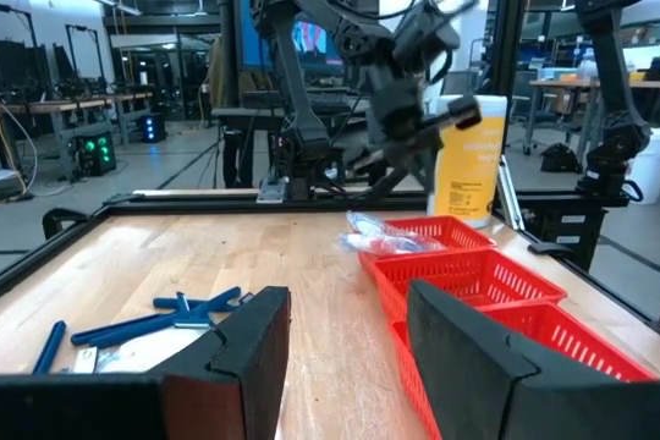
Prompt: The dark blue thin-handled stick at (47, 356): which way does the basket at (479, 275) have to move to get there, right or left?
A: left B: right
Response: A: left

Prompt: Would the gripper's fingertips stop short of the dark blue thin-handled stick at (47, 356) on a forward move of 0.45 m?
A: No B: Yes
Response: A: No

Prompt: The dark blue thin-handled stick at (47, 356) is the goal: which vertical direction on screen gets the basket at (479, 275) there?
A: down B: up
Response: A: down

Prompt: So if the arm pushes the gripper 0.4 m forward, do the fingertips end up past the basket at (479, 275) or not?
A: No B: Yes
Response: B: Yes

